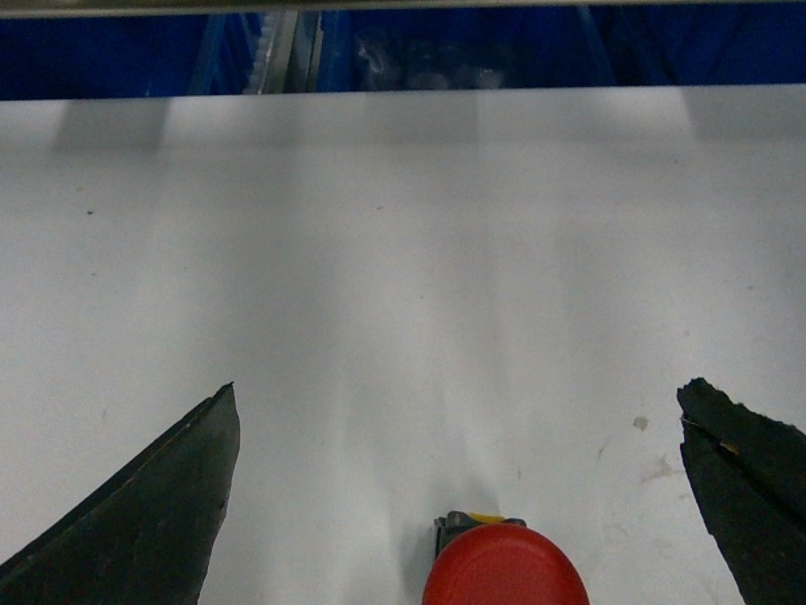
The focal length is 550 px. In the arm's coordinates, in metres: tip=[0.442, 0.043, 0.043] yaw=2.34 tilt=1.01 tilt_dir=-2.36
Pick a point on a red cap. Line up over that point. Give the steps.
Red cap: at (506, 569)
Where the gripper would land: (441, 495)
Error right in the picture ≈ 0.011 m
Error up in the picture ≈ -0.026 m
Picture right, in the arm's axes = (cos(yaw), sin(yaw)) = (cos(2.34), sin(2.34)) = (-0.696, 0.718)
Picture up, in the arm's axes = (-sin(yaw), cos(yaw)) = (-0.718, -0.696)
Move = error right × picture right + error up × picture up = 0.011 × (-0.696, 0.718) + (-0.026) × (-0.718, -0.696) = (0.011, 0.026) m
Target = tip + move = (0.442, 0.043) + (0.011, 0.026) = (0.453, 0.069) m
Length of the move = √(0.011² + 0.026²) = 0.028 m
Already lined up (within 0.02 m)? 0.028 ≥ 0.02, so no
